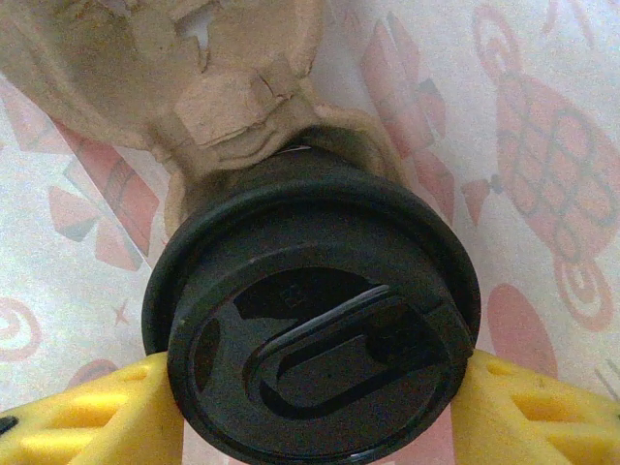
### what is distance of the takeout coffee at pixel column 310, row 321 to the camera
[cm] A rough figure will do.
8

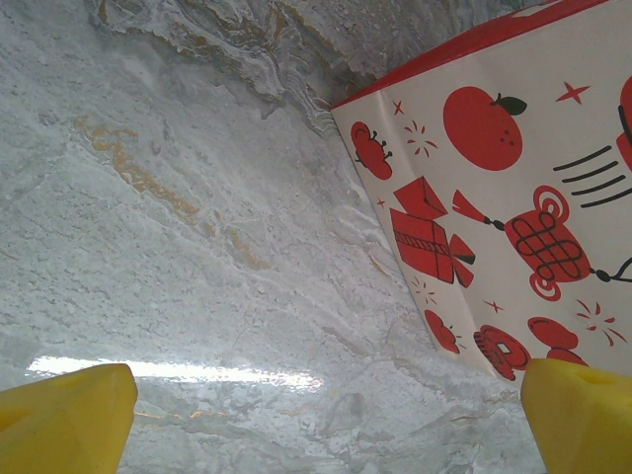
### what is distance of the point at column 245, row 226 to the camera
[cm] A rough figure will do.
23

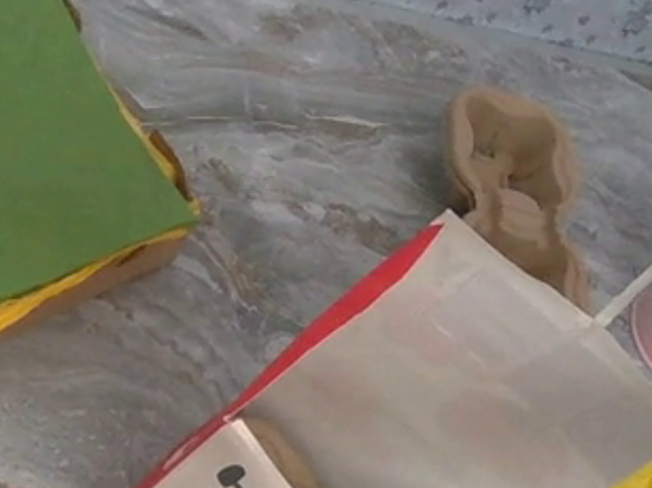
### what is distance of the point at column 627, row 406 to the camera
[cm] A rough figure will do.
29

